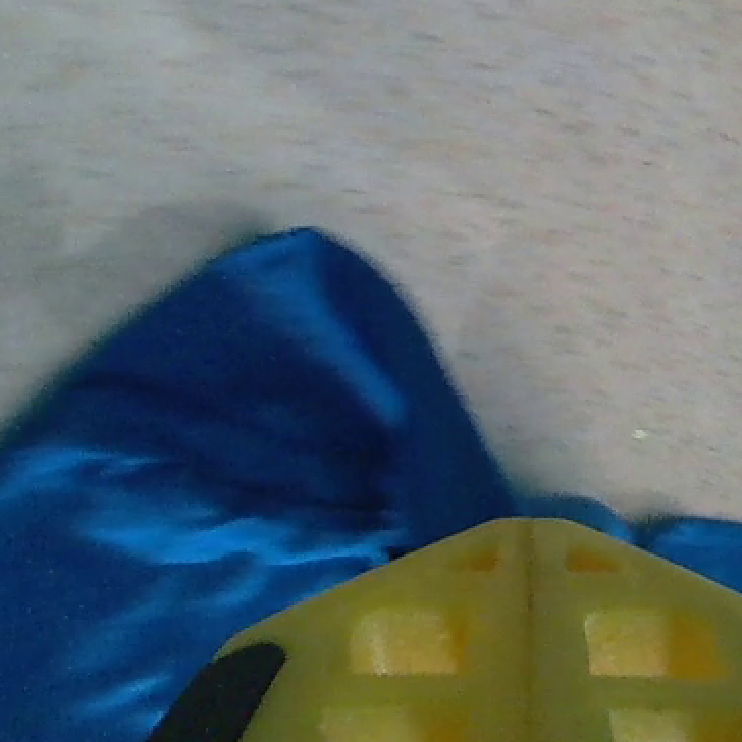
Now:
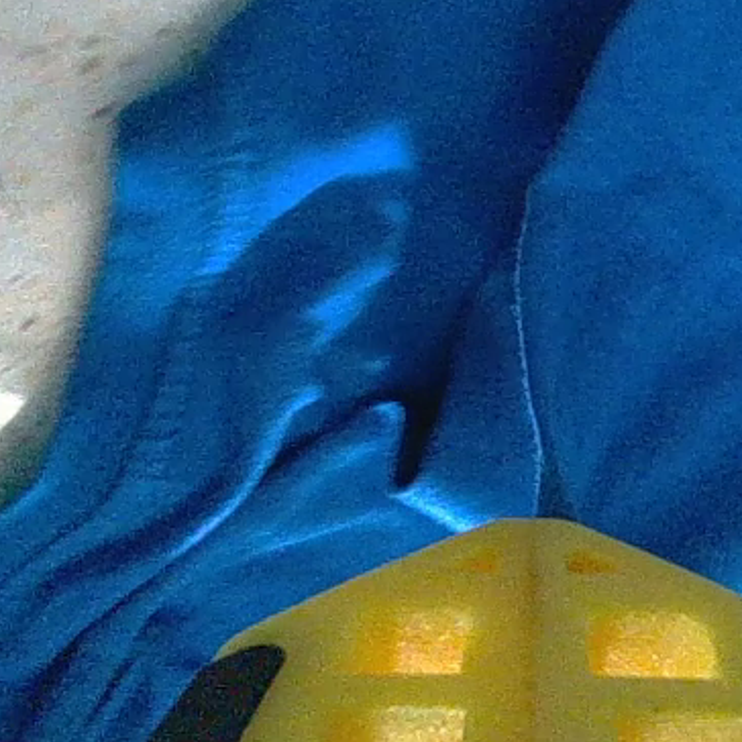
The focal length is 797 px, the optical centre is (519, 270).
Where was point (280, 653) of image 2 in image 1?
on the gripper
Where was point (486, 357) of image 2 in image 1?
out of view
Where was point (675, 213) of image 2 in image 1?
out of view
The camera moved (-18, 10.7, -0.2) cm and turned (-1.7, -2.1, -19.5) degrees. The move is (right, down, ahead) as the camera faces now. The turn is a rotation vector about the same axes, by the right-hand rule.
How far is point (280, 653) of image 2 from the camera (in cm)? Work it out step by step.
Same point in image 1: it moves with the camera, so can't triangulate
Depth ≈ 6.2 cm
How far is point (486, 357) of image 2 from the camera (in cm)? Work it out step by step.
Same point in image 1: out of view, so can't triangulate
Depth ≈ 18.4 cm
